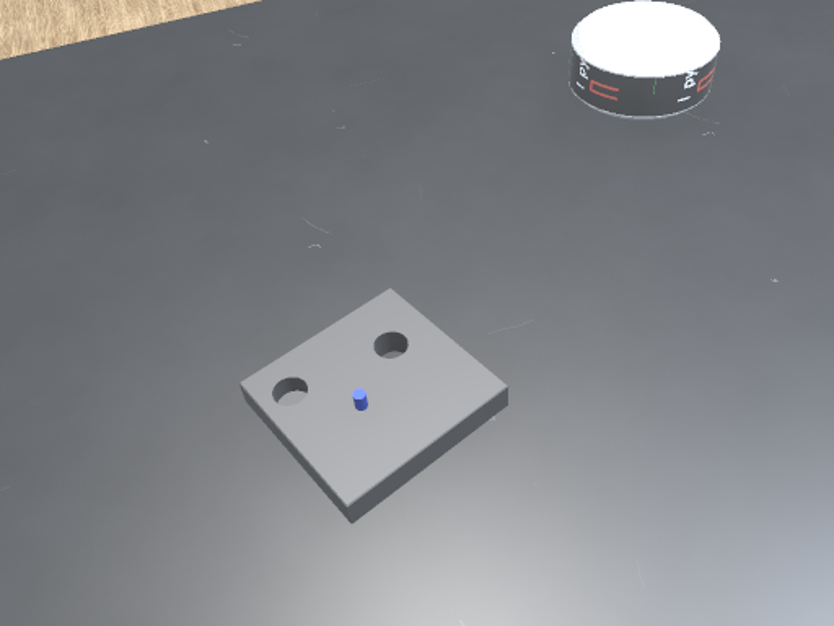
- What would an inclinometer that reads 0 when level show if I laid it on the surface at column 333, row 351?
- 0°.
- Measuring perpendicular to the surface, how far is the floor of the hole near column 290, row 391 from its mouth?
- 0.4 inches.
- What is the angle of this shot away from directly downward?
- 43°.
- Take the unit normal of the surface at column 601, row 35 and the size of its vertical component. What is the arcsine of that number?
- 90°.
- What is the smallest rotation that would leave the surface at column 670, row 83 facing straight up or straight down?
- 89°.
